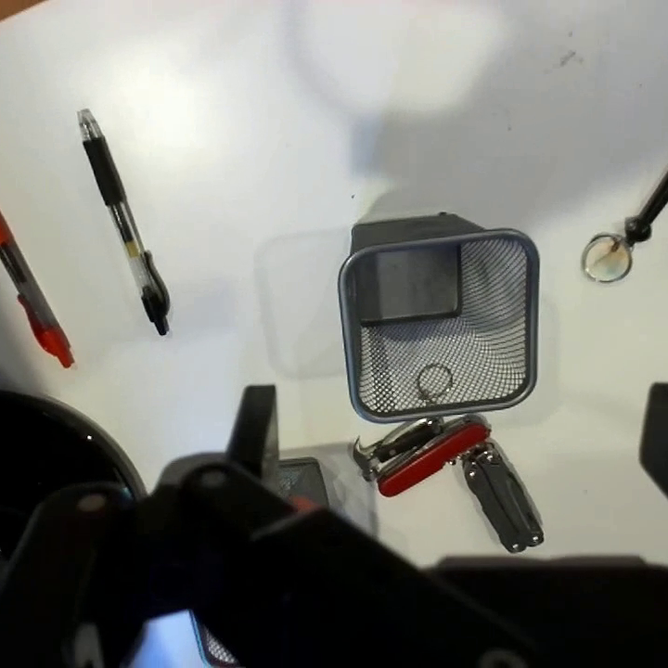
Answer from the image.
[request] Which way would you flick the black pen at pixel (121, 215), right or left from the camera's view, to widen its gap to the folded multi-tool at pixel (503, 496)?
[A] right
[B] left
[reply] B
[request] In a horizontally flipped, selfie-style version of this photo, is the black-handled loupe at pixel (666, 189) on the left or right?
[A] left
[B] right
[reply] A
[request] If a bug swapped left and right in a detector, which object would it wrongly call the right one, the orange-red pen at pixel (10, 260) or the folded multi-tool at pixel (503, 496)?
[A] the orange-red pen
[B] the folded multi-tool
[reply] A
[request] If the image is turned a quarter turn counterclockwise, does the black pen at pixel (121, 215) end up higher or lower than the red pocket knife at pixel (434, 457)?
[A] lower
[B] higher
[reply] A
